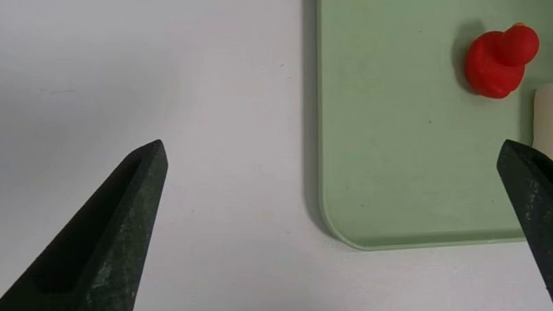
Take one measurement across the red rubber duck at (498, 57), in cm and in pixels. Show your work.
Actual span: about 4.2 cm
Opposite edges: (472, 42), (524, 72)
Apparent span = sqrt((524 - 472)^2 + (72 - 42)^2) = 60 px
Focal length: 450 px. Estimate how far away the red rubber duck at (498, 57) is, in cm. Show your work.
Distance = focal length * actual span / apparent span = 450 * 4.2 / 60 = 31.5 cm
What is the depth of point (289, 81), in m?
0.288
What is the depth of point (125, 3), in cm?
26.0
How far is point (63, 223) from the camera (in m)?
0.245
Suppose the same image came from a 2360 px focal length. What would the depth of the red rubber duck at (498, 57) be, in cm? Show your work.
Distance = focal length * actual span / apparent span = 2360 * 4.2 / 60 = 165.2 cm
